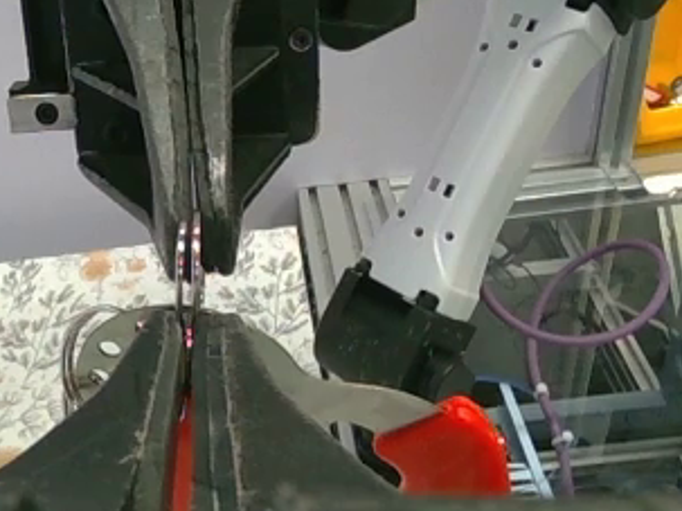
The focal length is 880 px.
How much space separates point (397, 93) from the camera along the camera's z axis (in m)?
0.826

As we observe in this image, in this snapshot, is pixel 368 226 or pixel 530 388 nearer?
pixel 530 388

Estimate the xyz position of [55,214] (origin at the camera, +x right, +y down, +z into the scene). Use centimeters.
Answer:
(-28.3, -4.0, 83.8)

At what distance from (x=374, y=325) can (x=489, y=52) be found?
0.171 m

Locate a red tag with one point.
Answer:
(446, 449)

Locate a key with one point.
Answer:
[178,471]

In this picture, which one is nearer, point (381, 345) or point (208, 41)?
point (208, 41)

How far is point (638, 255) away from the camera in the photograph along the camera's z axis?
769 mm

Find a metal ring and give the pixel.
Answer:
[190,262]

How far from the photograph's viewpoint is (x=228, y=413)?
0.097 m

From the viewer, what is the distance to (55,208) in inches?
32.85

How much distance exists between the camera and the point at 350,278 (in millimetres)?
542

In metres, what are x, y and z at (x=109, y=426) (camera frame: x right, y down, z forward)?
(-0.025, 0.018, 0.091)

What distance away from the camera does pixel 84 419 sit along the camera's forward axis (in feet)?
0.303

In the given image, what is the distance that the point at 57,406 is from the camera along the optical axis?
66.4cm

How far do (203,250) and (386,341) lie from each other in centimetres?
38.0

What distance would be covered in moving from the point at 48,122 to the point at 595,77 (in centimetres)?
69.7

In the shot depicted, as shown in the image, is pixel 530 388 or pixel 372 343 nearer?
pixel 372 343

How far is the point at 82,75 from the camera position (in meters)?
0.194

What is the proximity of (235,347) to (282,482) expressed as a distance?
0.147ft
